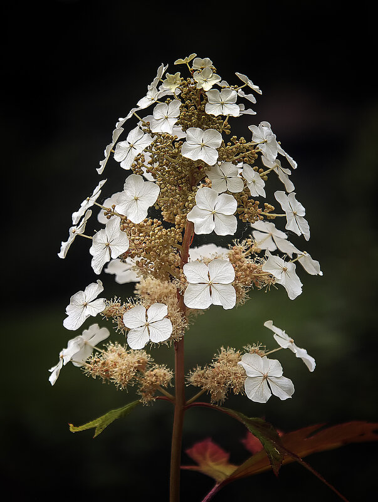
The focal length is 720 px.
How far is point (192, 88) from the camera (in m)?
0.422
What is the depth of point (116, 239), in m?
0.413
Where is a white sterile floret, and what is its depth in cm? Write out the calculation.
Position in the image: (108, 244)
Endpoints: (93, 269), (120, 218)
Size in the image = √((120 - 93)² + (269 - 218)²) = 58 px
Physical size ≈ 3.3 cm
Depth = focal length × physical size / size in the image = 720 × 3.3 / 58 = 41.0 cm
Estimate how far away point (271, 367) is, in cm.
41.8
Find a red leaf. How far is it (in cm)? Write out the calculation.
Position in the image: (210, 460)
Endpoints: (189, 448), (231, 473)
Size in the image = √((231 - 189)² + (473 - 448)²) = 49 px
Physical size ≈ 3.6 cm
Depth = focal length × physical size / size in the image = 720 × 3.6 / 49 = 52.9 cm
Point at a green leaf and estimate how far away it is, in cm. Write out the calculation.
Position in the image: (105, 419)
Endpoints: (71, 432), (140, 402)
Size in the image = √((140 - 71)² + (432 - 402)²) = 75 px
Physical size ≈ 4.4 cm
Depth = focal length × physical size / size in the image = 720 × 4.4 / 75 = 42.2 cm
